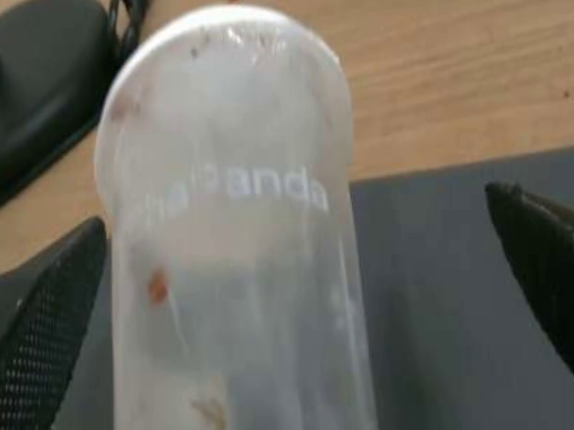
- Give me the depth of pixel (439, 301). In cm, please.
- 18.4 centimetres
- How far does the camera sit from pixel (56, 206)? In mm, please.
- 264 millimetres
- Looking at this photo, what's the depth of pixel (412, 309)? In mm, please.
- 185 millimetres
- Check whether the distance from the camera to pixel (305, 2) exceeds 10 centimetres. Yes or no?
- yes
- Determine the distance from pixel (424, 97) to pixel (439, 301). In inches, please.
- 3.6 inches
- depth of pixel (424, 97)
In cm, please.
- 24.0 centimetres
